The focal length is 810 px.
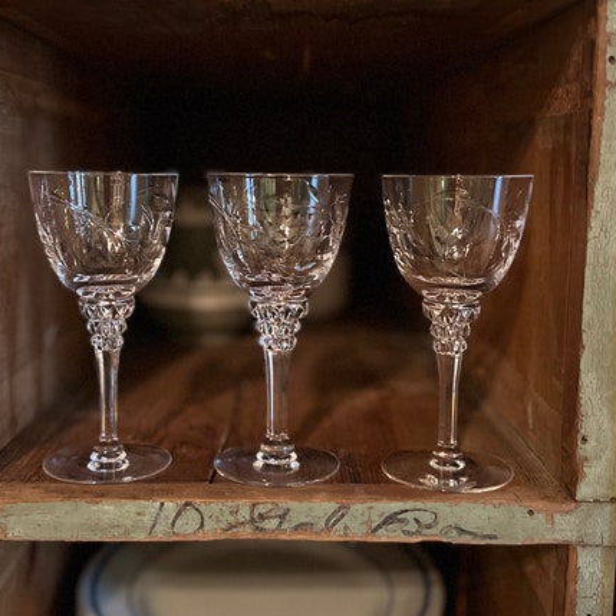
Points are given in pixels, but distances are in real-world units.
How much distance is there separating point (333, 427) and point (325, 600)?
171 millimetres

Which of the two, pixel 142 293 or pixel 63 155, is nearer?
pixel 63 155

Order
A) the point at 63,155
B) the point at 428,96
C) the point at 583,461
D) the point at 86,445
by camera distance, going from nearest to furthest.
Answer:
the point at 583,461 < the point at 86,445 < the point at 63,155 < the point at 428,96

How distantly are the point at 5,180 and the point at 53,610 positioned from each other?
390mm

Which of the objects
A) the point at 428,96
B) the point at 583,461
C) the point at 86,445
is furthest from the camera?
the point at 428,96

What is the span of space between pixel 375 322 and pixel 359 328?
1.6 inches

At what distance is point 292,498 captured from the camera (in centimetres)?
50

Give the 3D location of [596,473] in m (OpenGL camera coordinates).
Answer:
(0.17, -0.10, -0.50)

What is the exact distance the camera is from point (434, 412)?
69cm

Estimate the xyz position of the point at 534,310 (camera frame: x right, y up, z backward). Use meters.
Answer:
(0.16, 0.00, -0.59)

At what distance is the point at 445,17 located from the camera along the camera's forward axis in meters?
0.55

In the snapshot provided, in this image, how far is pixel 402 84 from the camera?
881 millimetres

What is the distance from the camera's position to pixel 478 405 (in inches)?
27.6

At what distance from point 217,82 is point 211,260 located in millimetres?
209

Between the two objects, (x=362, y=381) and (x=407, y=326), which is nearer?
(x=362, y=381)

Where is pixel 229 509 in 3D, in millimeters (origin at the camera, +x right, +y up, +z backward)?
(-48, -122, -495)

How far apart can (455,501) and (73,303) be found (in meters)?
0.44

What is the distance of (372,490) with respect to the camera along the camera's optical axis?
509mm

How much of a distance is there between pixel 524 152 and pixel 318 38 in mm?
180

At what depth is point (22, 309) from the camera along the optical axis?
62 cm

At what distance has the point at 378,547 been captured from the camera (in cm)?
79

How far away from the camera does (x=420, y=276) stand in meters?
0.57
